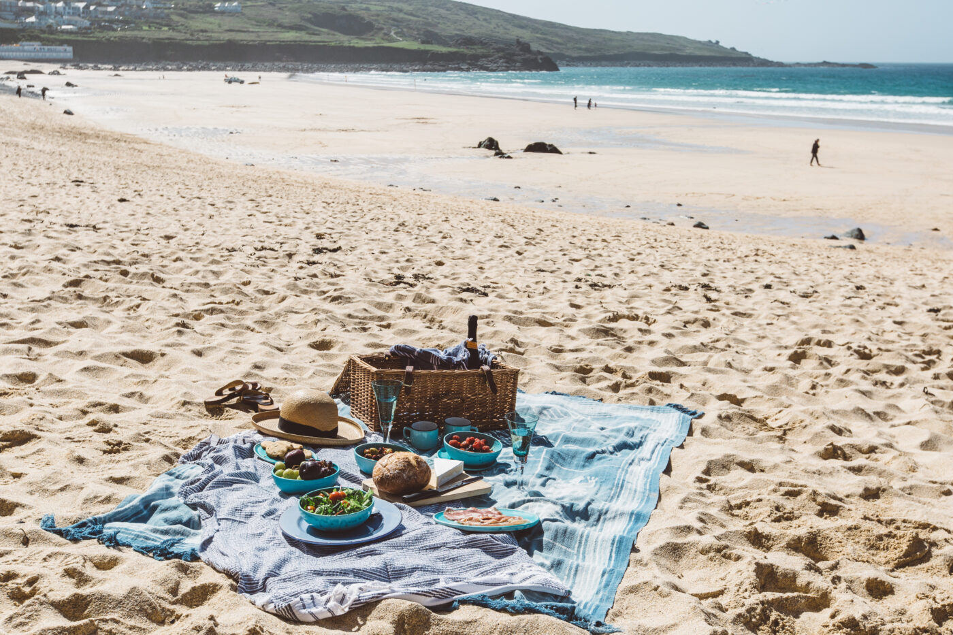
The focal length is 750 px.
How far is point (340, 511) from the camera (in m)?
3.141
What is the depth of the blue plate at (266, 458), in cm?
387.1
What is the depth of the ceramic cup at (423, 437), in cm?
414.1
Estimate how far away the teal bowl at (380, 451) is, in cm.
379.9
